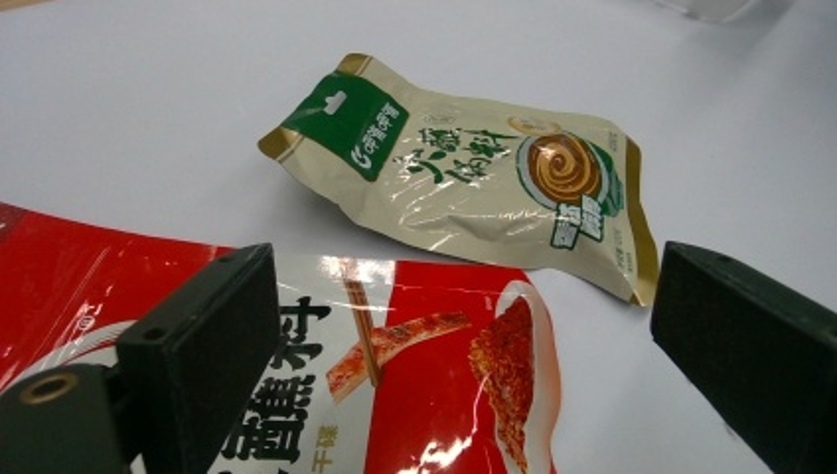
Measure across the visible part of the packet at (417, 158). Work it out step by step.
Physical size ≈ 17.3 cm
Edge pixels: (285, 122), (643, 219)
Apparent size = √((643 − 285)² + (219 − 122)²) = 371 px
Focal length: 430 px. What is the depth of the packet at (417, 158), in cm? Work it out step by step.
Depth = focal length × physical size / apparent size = 430 × 17.3 / 371 = 20.1 cm
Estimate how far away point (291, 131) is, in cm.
18.8
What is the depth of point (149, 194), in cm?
20.0
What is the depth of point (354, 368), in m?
0.140
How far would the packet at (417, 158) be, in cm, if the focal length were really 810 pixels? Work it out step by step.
Depth = focal length × physical size / apparent size = 810 × 17.3 / 371 = 37.8 cm
